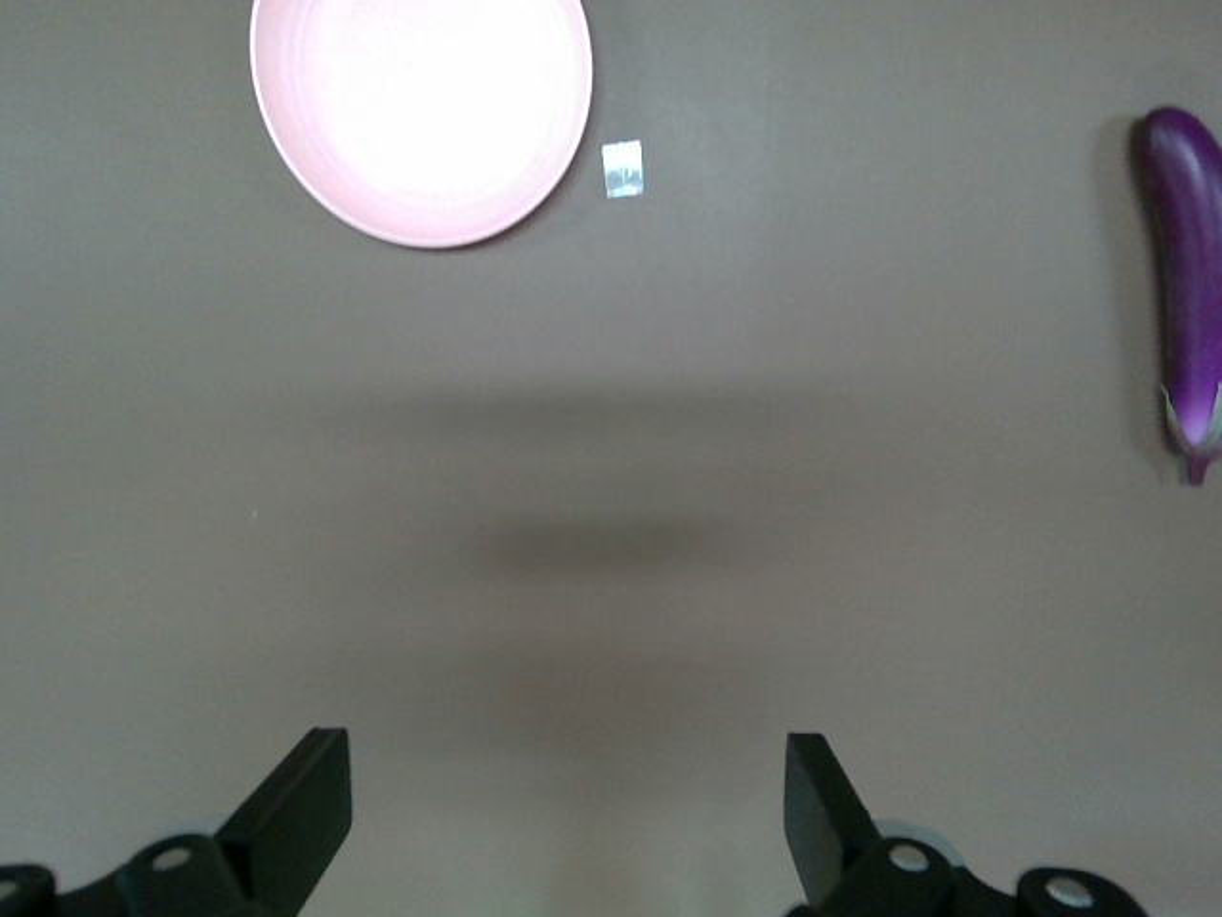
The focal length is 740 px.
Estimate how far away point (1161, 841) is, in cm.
59.9
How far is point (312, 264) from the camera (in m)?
0.48
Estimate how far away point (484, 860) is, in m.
0.60
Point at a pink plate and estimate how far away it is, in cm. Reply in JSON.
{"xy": [422, 106], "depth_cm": 44.9}
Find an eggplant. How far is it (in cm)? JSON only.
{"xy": [1188, 287], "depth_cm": 46.1}
